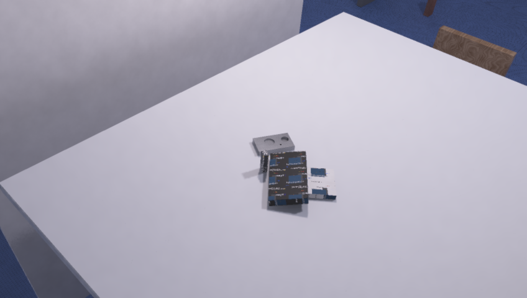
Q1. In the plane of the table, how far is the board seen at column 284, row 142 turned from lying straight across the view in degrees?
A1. 18°

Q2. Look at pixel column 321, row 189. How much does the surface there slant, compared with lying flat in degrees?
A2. 0°

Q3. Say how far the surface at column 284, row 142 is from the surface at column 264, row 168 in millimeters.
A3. 105 mm

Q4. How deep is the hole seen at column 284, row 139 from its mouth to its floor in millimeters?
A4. 6 mm

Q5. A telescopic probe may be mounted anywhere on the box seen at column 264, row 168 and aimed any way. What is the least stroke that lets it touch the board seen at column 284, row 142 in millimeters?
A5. 38 mm

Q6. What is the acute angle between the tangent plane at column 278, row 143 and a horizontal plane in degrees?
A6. 1°

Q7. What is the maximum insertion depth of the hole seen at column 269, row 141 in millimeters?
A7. 4 mm

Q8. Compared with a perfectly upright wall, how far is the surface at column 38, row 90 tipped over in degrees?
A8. 0°

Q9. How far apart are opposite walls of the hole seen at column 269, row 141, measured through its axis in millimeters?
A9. 25 mm

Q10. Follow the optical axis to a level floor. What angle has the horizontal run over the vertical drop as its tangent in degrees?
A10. 48°

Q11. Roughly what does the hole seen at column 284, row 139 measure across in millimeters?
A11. 18 mm

